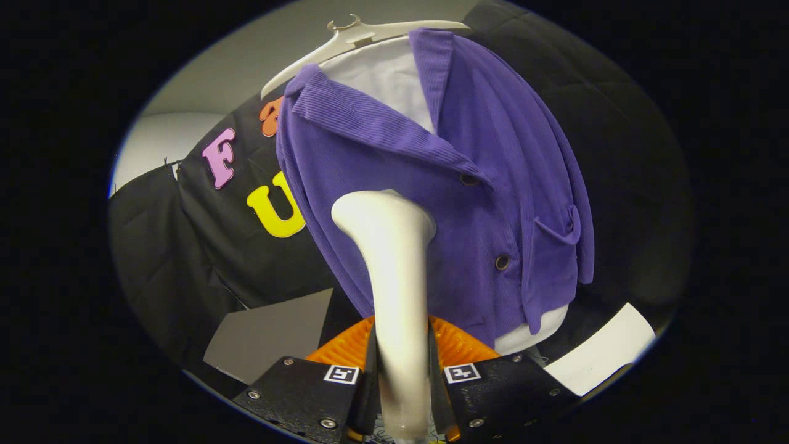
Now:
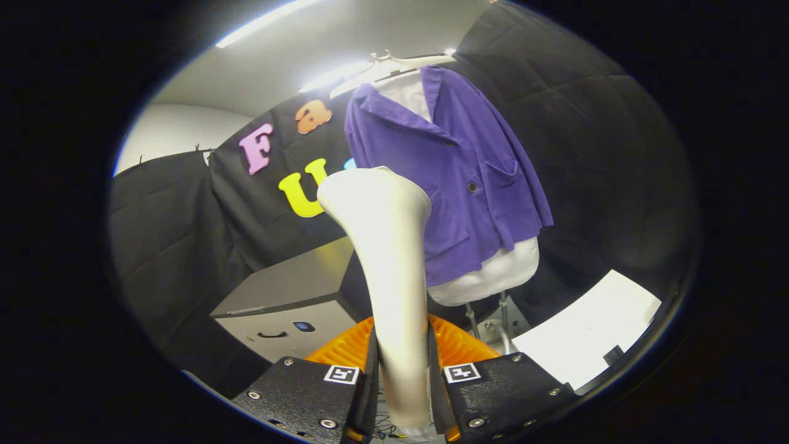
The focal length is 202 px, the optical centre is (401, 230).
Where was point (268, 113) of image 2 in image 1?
[230, 115]
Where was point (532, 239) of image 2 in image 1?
[564, 307]
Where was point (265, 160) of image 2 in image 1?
[229, 172]
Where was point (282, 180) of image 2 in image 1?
[249, 194]
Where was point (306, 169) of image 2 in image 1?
[273, 181]
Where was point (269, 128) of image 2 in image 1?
[231, 134]
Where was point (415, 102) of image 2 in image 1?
[401, 89]
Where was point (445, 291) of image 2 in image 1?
hidden
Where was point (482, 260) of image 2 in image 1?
[499, 336]
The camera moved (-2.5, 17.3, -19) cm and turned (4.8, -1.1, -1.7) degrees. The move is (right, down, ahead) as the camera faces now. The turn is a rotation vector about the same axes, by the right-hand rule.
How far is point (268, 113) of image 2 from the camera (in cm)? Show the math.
In image 1: (230, 115)
Lens distortion: too large to triangulate
Depth ≈ 82.6 cm
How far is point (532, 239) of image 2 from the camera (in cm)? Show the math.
In image 1: (564, 307)
Lens distortion: too large to triangulate
Depth ≈ 43.6 cm
